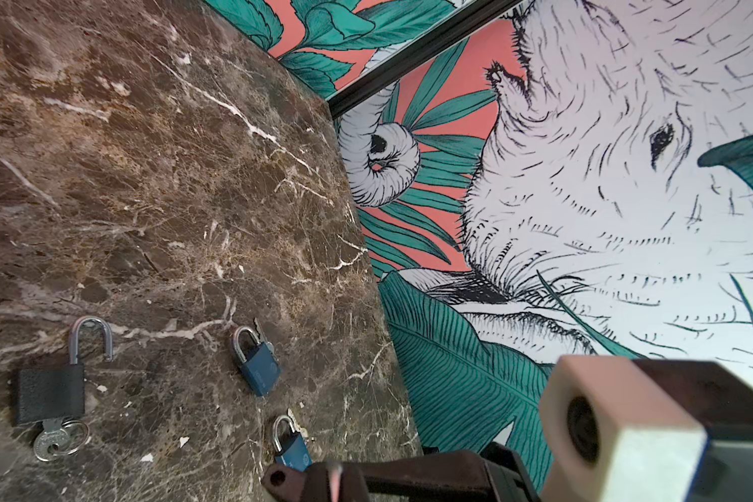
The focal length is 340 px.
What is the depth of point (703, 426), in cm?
8.0
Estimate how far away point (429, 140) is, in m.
0.675
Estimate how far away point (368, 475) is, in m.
0.138
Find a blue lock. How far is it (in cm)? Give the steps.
Position in the image: (260, 369)
Edges: (242, 326), (271, 389)
Size in pixels = sqrt((271 - 242)**2 + (389 - 326)**2) = 69 px
Actual size ~ 6.4 cm
Depth = focal length * actual size / size in pixels = 340 * 6.4 / 69 = 31.5 cm
